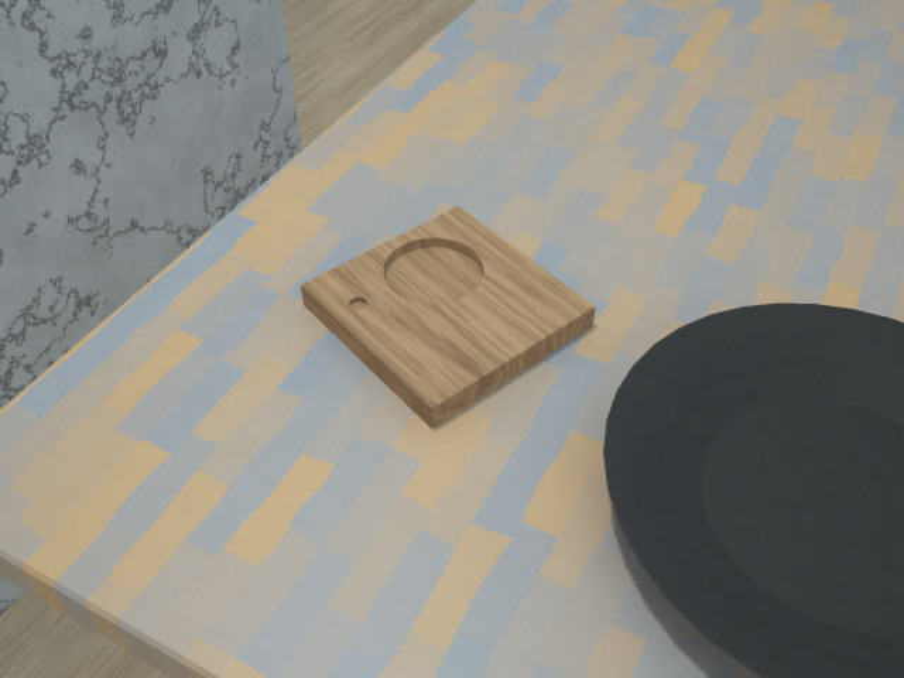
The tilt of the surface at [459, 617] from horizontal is 0°.
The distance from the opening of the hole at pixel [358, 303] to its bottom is 0.3 cm.
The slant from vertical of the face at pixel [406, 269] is 90°.
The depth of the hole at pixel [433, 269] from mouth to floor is 0.7 cm.
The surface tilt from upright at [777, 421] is 90°.
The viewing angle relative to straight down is 45°.
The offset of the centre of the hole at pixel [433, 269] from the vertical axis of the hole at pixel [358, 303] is 4.6 cm.
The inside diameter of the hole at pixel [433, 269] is 5.3 cm.
